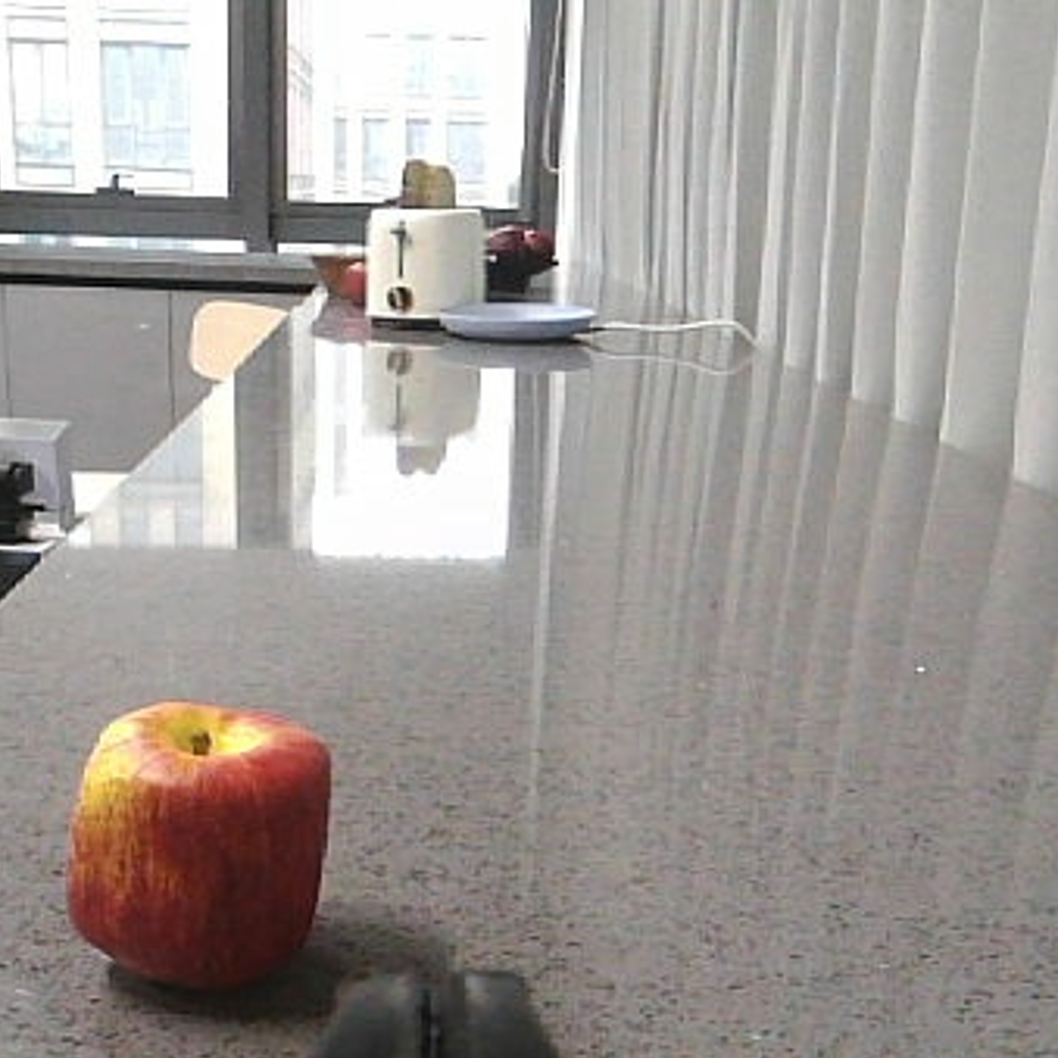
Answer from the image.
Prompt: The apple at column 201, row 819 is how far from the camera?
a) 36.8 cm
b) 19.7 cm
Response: a

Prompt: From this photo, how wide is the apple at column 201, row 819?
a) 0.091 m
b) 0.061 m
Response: b

